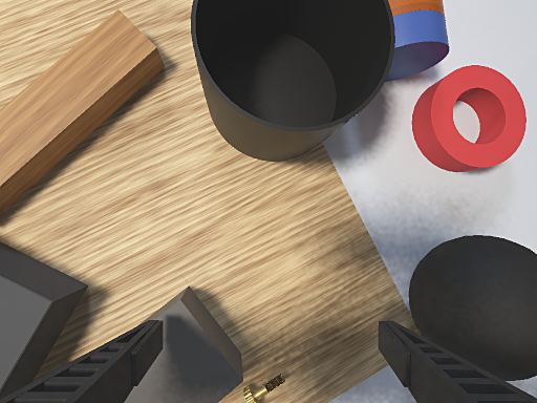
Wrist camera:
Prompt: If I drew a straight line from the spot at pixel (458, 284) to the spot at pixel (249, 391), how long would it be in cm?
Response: 11.5 centimeters.

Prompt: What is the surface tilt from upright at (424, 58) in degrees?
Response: 0 deg.

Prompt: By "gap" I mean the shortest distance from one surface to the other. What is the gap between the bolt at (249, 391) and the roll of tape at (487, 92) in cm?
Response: 14.9 centimeters.

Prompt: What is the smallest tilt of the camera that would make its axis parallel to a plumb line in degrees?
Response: 7 deg.

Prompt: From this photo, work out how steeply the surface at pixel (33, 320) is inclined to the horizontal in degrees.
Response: 1 deg.

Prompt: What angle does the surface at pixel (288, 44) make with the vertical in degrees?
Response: 90 deg.

